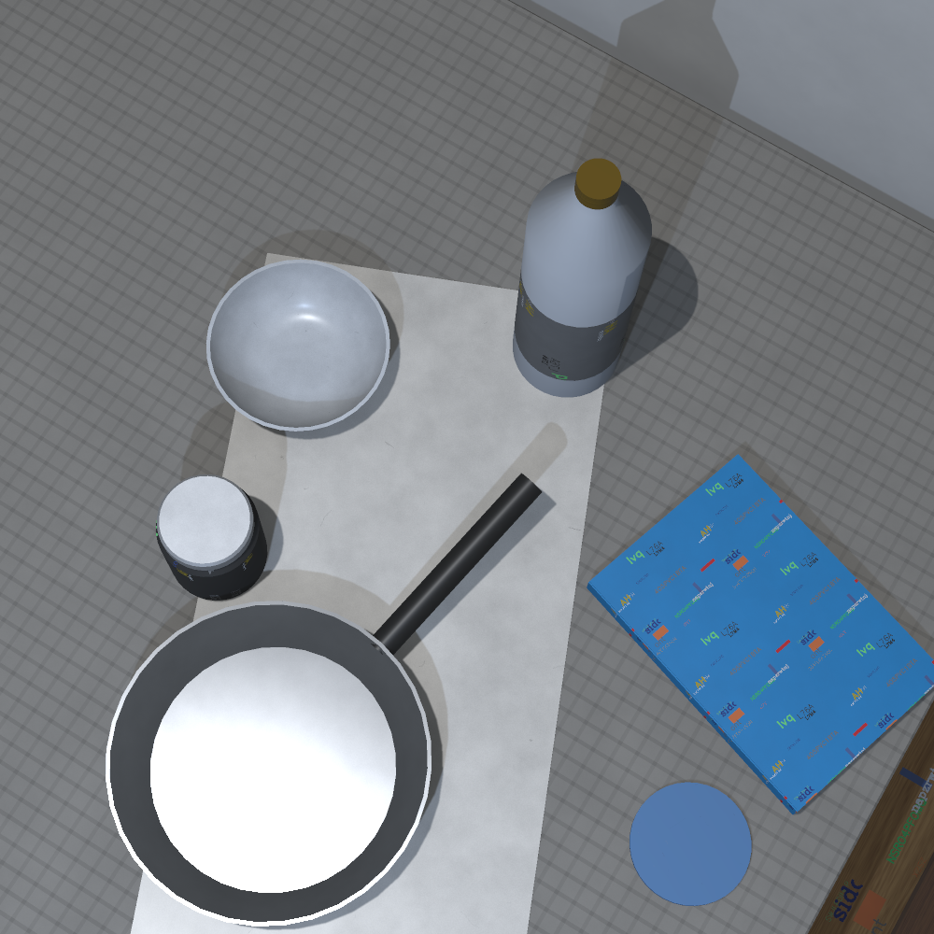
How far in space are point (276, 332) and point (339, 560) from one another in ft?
0.649

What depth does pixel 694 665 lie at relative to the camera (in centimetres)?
147.2

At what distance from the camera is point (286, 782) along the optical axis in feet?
4.768

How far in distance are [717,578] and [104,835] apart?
50.6 cm

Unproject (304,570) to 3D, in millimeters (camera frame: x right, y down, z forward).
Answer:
(-128, 81, 1507)

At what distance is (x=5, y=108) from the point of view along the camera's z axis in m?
1.621

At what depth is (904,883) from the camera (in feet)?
6.869

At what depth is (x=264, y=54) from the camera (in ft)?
5.383

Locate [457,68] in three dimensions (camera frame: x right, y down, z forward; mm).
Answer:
(-8, -340, 1640)

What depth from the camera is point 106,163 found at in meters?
1.608

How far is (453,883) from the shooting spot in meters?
1.437

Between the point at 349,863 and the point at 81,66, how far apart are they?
70.8 cm

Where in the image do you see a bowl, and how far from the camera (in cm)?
[298, 345], 155.8 cm

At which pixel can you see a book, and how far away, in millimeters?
(765,632), 1480 millimeters

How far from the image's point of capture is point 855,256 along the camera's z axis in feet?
5.236

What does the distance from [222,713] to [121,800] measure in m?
0.104

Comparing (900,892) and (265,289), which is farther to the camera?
(900,892)

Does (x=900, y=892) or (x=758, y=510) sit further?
(x=900, y=892)

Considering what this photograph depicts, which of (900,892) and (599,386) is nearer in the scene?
(599,386)
